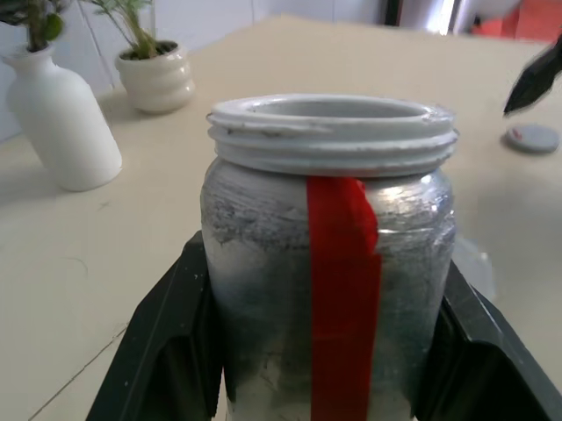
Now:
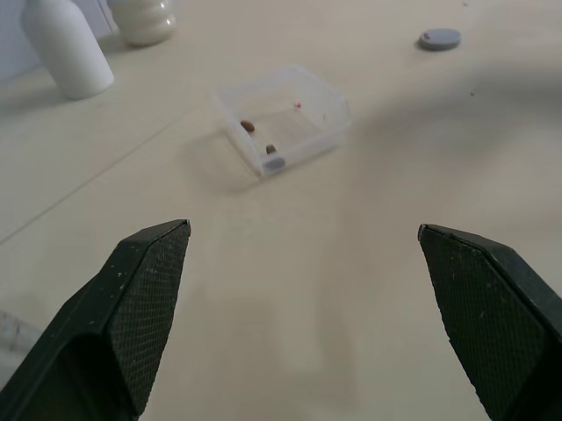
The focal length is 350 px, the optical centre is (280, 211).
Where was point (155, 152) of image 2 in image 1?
hidden
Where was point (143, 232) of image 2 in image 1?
on the gripper
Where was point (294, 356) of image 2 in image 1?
out of view
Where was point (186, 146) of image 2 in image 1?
hidden
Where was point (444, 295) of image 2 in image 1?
on the gripper
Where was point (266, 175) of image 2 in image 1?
hidden
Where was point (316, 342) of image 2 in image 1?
out of view
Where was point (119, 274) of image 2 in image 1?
on the gripper
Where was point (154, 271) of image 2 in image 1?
on the gripper
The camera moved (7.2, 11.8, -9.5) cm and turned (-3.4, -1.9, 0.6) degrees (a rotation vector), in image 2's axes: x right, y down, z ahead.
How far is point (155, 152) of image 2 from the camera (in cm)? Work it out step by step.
Same point in image 1: hidden, so can't triangulate
Depth ~ 36.8 cm
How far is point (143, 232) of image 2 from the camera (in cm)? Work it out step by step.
Same point in image 1: it moves with the camera, so can't triangulate
Depth ~ 8.7 cm
